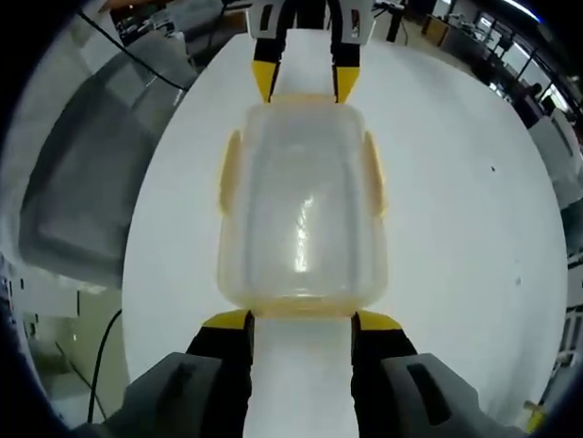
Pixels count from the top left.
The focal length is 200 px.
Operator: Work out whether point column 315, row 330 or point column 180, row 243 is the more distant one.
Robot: point column 180, row 243
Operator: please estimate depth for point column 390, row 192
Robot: around 8.3 inches
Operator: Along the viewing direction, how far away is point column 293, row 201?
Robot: around 7.8 inches
